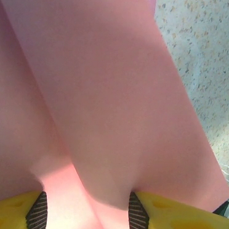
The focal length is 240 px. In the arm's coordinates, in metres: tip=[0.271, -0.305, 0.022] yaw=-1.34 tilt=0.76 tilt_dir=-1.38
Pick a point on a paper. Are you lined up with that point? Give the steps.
Paper: at (90, 91)
Where the gripper would land if lowered straight down: (67, 186)
Gap right in the picture ≈ 0.005 m
Gap up in the picture ≈ 0.044 m
Picture right, in the arm's axes = (cos(yaw), sin(yaw)) = (cos(-1.34), sin(-1.34)) = (0.229, -0.973)
Picture up, in the arm's axes = (-sin(yaw), cos(yaw)) = (0.973, 0.229)
Move = gap right × picture right + gap up × picture up = 0.005 × (0.229, -0.973) + 0.044 × (0.973, 0.229) = (0.044, 0.005) m
New position = tip + move = (0.271, -0.305) + (0.044, 0.005) = (0.315, -0.300) m
Distance to move = √(0.044² + 0.005²) = 0.044 m
Lined up (within 0.02 m)? 0.044 ≥ 0.02, so no
